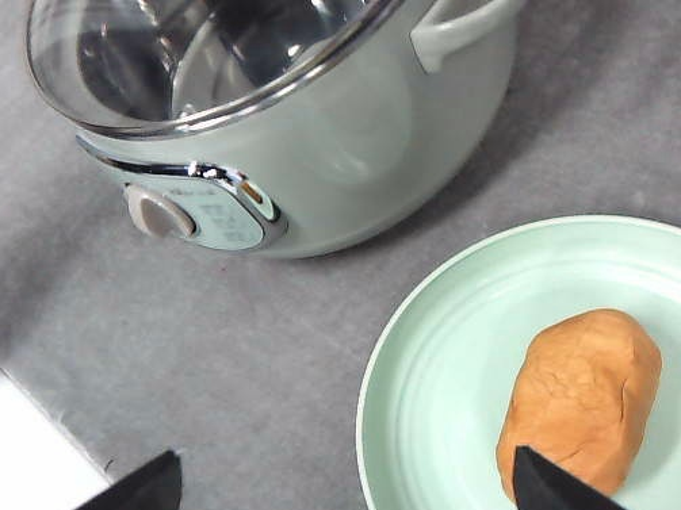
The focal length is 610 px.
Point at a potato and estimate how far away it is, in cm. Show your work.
Position in the image: (578, 392)
Endpoints: (513, 390), (646, 428)
Apparent size = sqrt((646 - 513)**2 + (428 - 390)**2) = 138 px
Real size ~ 5.2 cm
Depth = focal length * real size / apparent size = 610 * 5.2 / 138 = 23.0 cm
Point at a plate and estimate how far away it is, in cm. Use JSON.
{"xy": [429, 407], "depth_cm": 31.1}
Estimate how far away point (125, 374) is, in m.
0.400
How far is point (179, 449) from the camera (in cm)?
36.3
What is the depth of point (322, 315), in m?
0.360
